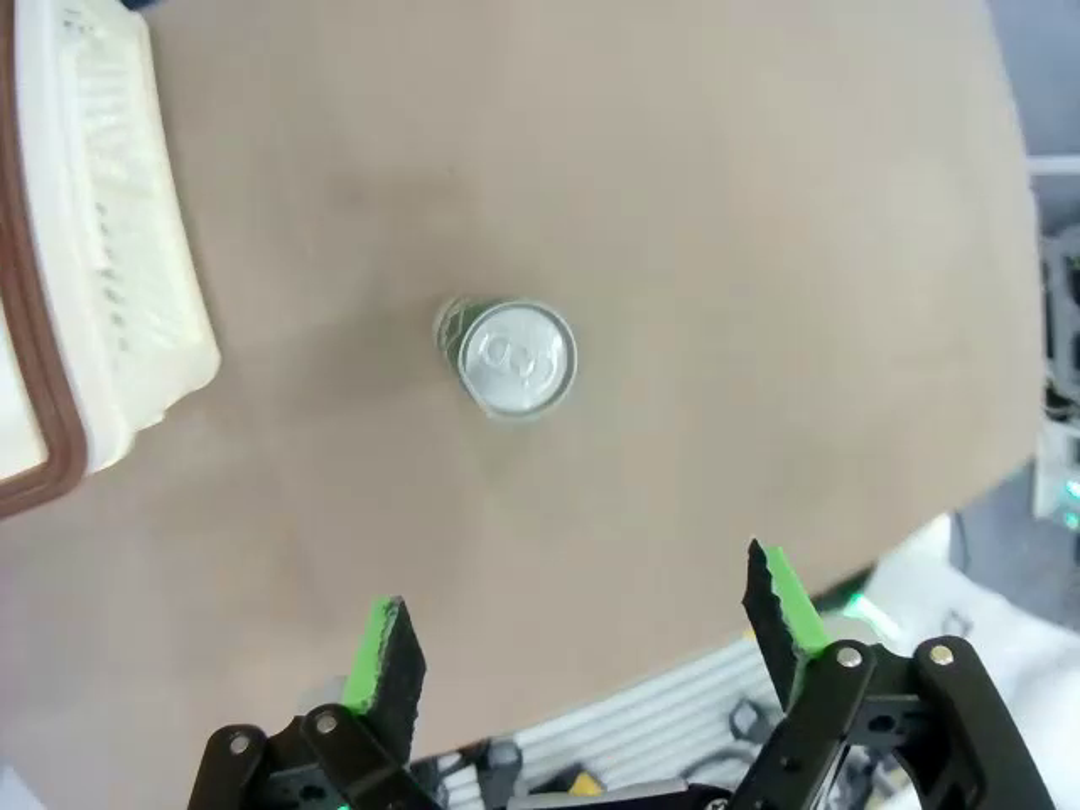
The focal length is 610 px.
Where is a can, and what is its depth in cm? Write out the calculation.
Pixel: (508, 346)
Endpoints: (506, 299), (506, 417)
Span in the image = 417 − 299 = 118 px
Real span ≈ 5.2 cm
Distance from the camera = focal length × real span ÷ span in the image = 610 × 5.2 ÷ 118 = 26.9 cm
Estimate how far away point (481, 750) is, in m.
0.63
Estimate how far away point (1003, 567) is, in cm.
228.9
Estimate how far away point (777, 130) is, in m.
0.41
